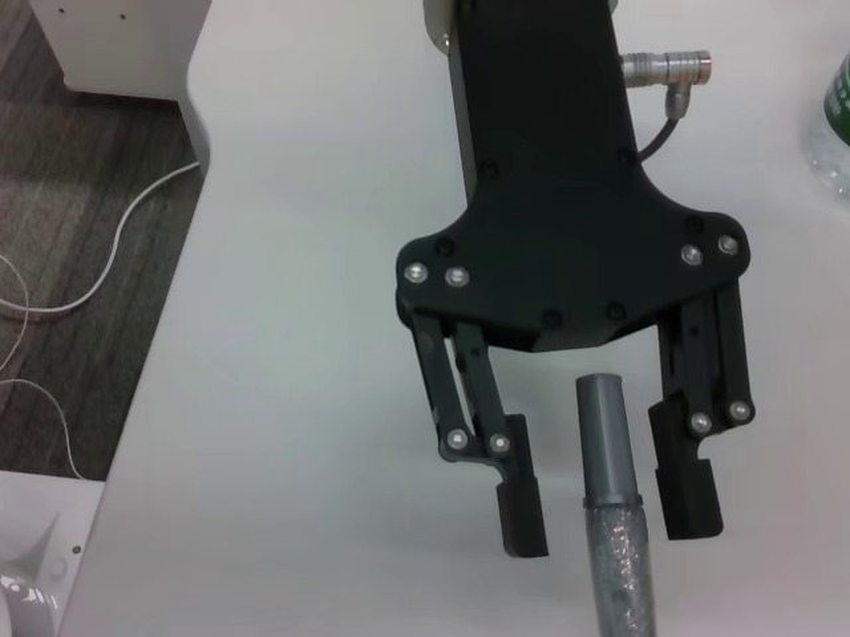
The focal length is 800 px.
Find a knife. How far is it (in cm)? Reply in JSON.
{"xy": [604, 439], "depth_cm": 19.1}
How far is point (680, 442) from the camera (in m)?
0.190
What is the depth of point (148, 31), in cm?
122.9
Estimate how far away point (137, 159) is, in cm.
136.4
